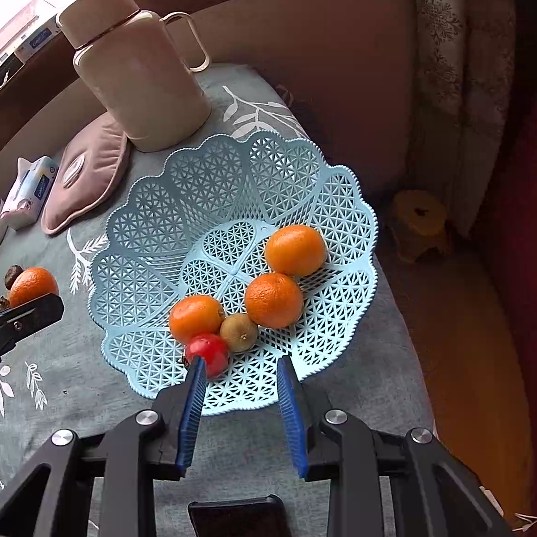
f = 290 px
[request] How far is the light blue lattice basket @ (194, 226) away from the red tomato @ (209, 345)? Give it in inches. Just the number.
[reply] 4.9
[request] Width of the small kiwi @ (237, 331) please. Give it in inches. Just the number.
[reply] 1.0
